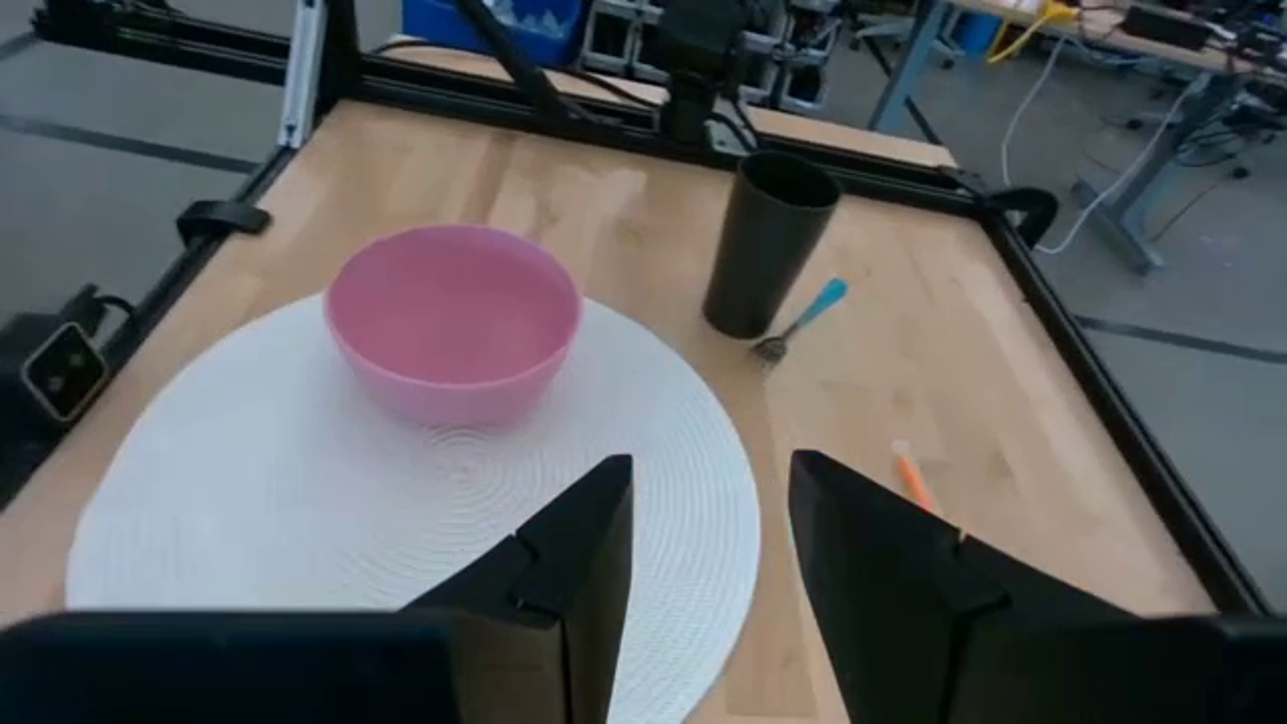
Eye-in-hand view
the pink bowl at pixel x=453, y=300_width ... 14.5 cm
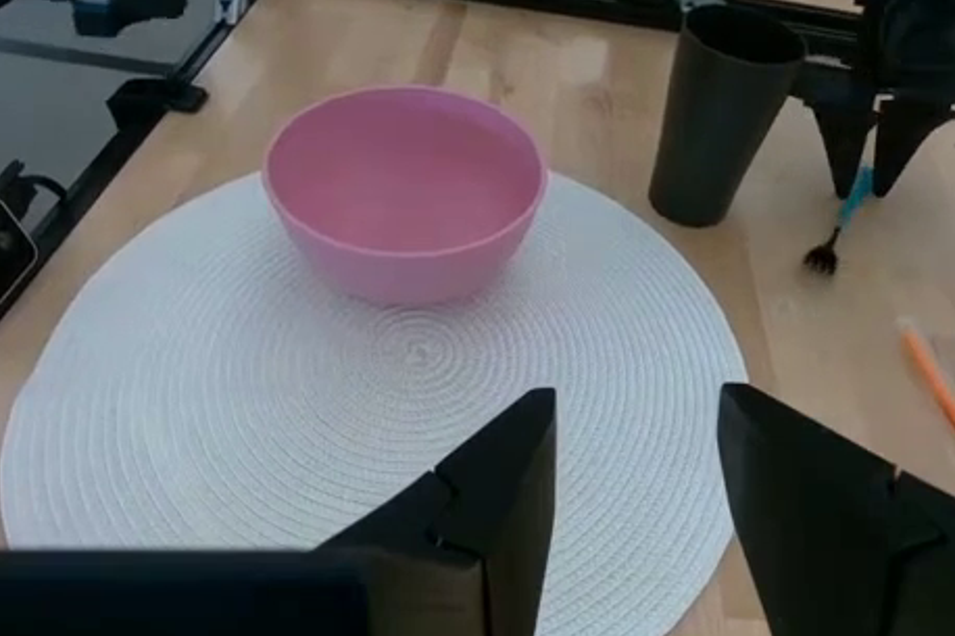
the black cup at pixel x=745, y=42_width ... 6.6 cm
